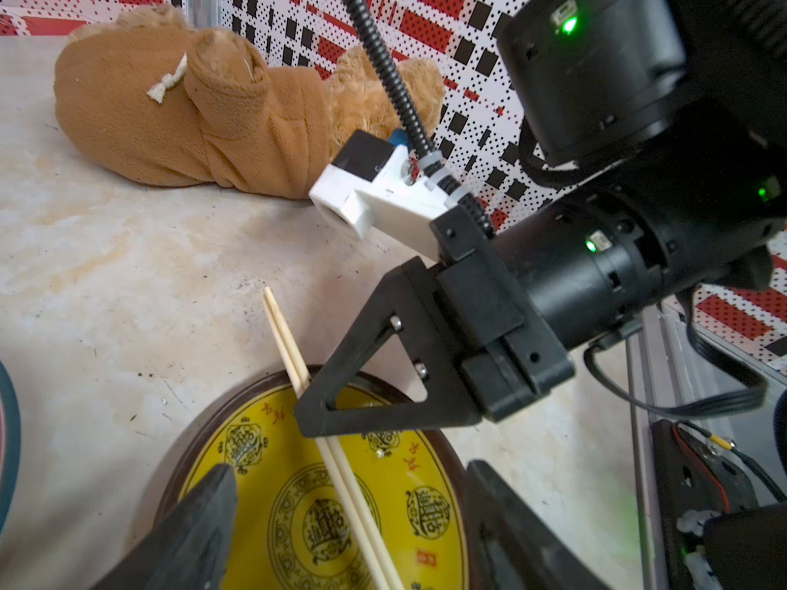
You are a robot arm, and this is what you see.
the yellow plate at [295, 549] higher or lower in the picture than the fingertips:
lower
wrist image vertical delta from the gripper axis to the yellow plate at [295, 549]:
7.6 cm down
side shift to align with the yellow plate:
2.4 cm to the left
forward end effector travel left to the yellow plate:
2.2 cm
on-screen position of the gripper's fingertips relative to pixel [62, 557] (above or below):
above
